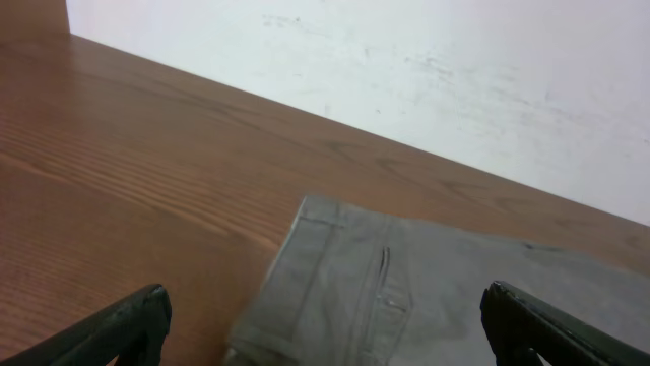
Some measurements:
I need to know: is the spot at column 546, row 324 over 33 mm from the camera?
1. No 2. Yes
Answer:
2.
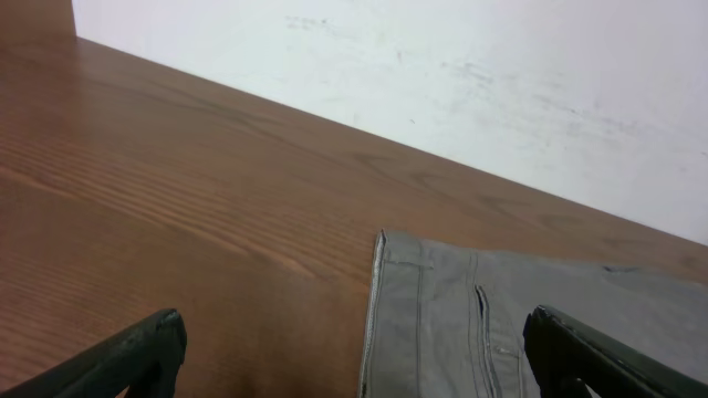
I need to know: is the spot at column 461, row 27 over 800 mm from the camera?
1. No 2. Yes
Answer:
1.
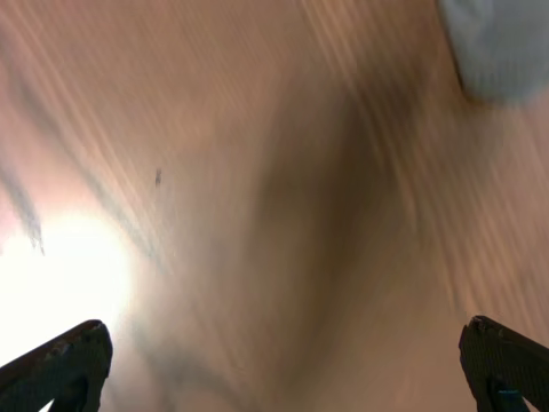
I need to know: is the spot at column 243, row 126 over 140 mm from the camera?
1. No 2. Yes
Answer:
2.
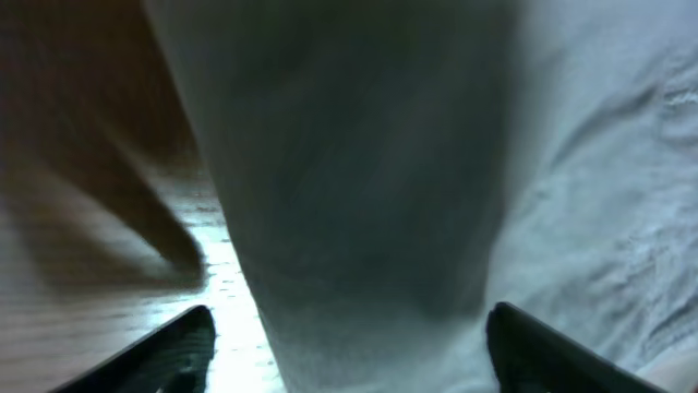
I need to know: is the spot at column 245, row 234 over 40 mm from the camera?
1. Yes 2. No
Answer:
1.
